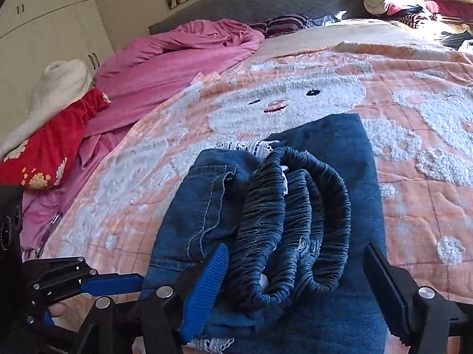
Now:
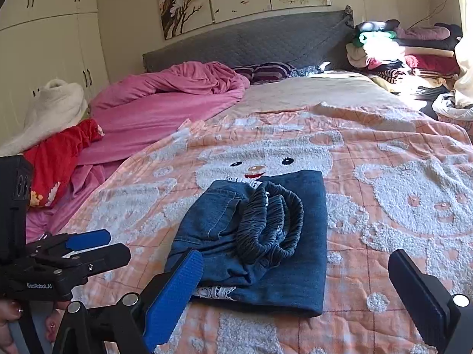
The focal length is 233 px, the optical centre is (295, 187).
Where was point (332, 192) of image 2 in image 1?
[371, 117]
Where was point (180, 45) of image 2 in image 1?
[186, 11]
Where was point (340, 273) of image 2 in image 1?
[397, 211]
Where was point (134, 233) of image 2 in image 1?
[139, 191]
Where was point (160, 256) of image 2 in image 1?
[163, 210]
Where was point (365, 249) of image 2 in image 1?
[424, 179]
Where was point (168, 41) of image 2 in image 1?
[173, 10]
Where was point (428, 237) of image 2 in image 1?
out of view
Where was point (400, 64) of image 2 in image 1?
[420, 9]
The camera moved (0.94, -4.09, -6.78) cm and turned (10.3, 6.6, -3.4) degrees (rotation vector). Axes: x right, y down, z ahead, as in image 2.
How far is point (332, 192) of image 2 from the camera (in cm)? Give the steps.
Same point in image 1: (371, 117)
Lens distortion: too large to triangulate
Depth by eye ≈ 37.3 cm
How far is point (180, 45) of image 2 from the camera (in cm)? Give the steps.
Same point in image 1: (186, 11)
Lens distortion: too large to triangulate
Depth by eye ≈ 181.3 cm
